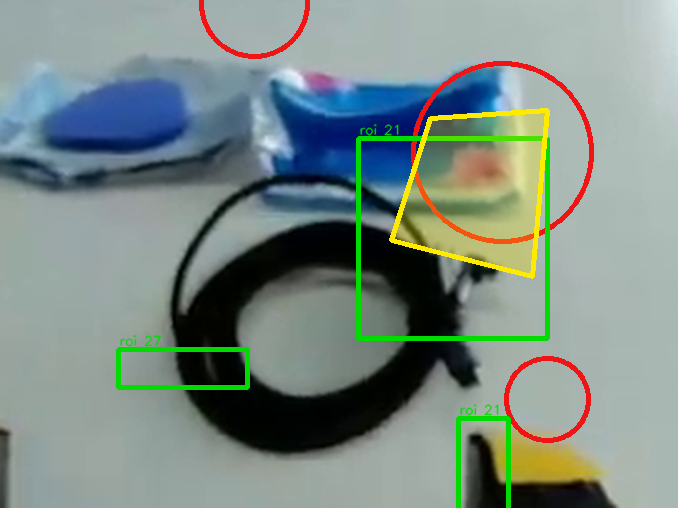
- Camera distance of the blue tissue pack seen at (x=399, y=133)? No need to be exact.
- 27 cm or so.
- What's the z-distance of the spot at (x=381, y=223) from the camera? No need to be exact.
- I'd estimate 25 cm.
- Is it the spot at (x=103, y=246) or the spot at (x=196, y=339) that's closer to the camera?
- Closer: the spot at (x=196, y=339)
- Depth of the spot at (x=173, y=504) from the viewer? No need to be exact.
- Its depth is about 17 cm.
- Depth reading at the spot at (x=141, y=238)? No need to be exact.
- I'd say 26 cm.
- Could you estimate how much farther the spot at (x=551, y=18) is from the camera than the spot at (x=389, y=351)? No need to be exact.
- By about 19 cm.
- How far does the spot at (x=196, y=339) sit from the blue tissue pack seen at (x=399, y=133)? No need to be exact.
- They're about 15 cm apart.
